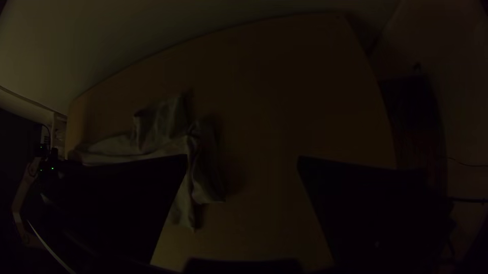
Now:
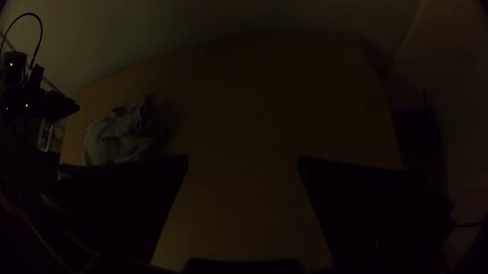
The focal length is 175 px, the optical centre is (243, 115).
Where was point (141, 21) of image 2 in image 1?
[112, 30]
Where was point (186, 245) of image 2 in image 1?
[197, 244]
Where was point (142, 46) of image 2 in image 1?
[119, 53]
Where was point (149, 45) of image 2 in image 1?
[127, 51]
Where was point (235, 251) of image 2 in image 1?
[240, 245]
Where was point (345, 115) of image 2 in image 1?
[335, 105]
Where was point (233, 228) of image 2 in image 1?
[236, 225]
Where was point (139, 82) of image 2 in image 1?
[123, 91]
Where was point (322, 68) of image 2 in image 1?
[308, 54]
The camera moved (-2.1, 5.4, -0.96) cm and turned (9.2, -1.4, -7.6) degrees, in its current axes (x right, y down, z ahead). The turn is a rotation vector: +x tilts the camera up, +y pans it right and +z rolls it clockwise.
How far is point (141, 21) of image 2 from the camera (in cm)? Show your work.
Same point in image 1: (112, 30)
Lens distortion: too large to triangulate
Estimated depth ≈ 38.1 cm
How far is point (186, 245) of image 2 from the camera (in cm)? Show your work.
Same point in image 1: (197, 244)
Lens distortion: too large to triangulate
Estimated depth ≈ 26.0 cm
